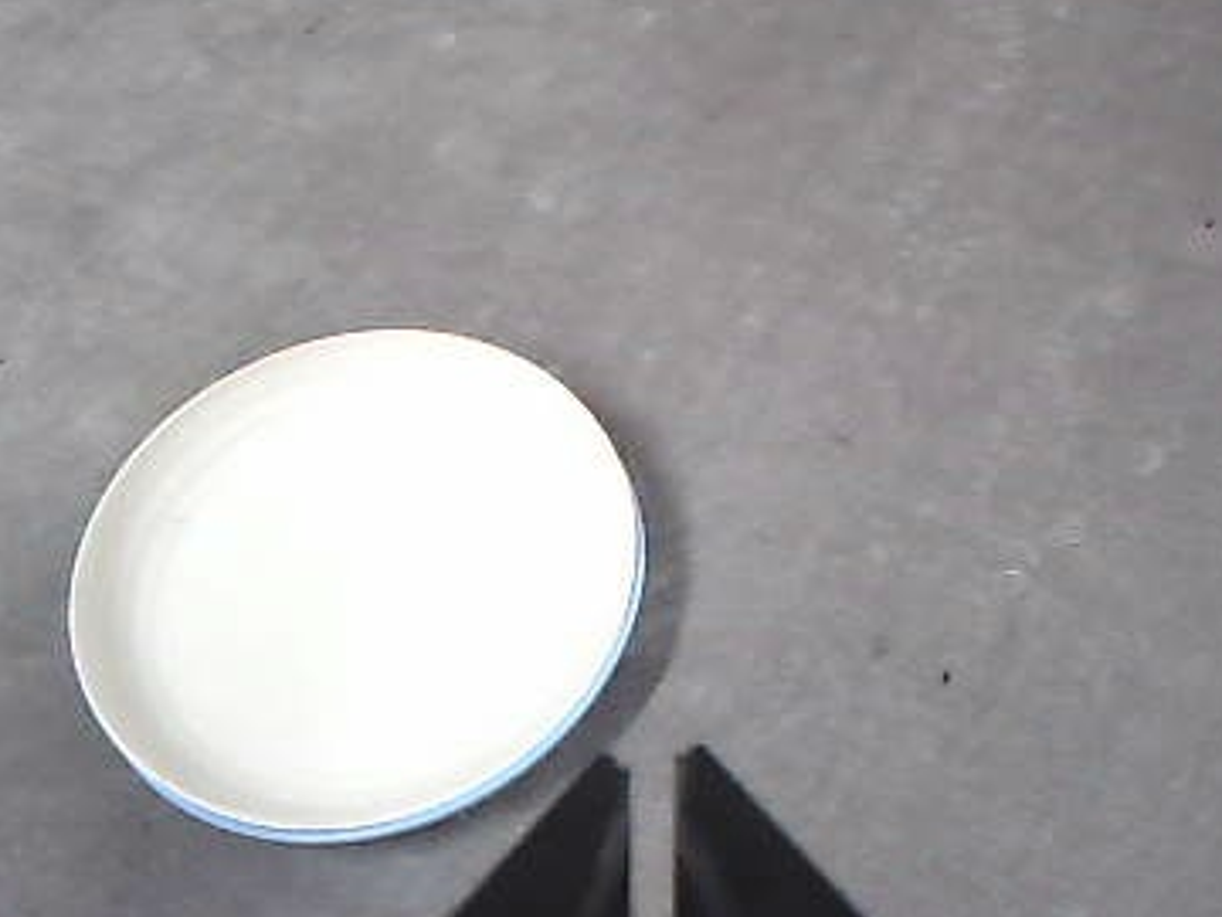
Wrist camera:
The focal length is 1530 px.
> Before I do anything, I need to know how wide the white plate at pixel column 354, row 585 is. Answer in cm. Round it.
20 centimeters
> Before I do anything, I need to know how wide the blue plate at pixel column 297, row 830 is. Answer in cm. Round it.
20 centimeters
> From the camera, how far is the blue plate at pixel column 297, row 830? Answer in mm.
489 millimeters
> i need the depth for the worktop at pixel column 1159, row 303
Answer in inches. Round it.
23 inches
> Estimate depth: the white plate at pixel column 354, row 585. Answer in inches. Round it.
22 inches
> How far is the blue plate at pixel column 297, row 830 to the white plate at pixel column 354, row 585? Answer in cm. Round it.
10 centimeters
